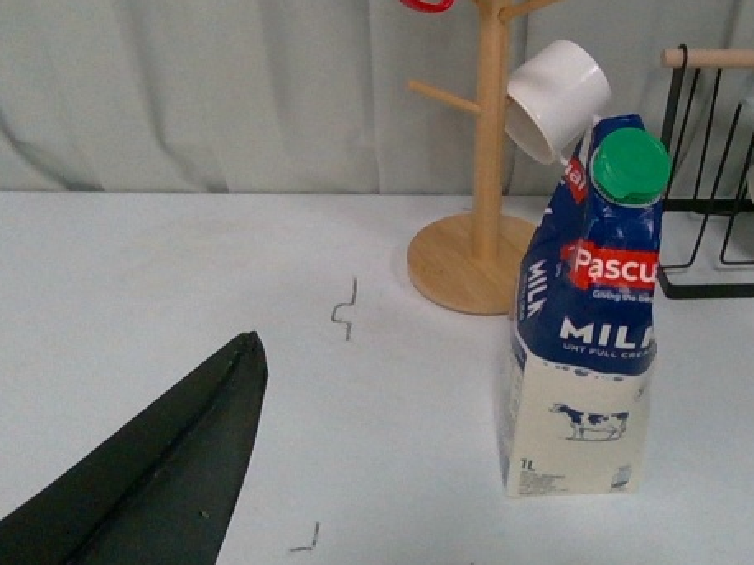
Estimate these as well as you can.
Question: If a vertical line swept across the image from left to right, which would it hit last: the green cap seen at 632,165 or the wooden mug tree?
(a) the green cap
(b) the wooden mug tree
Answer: a

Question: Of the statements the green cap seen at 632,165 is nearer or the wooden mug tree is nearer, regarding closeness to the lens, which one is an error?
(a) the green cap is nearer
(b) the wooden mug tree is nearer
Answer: b

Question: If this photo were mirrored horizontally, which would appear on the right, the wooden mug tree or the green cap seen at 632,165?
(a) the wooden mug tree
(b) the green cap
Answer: a

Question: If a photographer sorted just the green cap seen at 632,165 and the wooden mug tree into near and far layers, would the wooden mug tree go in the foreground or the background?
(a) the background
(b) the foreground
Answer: a

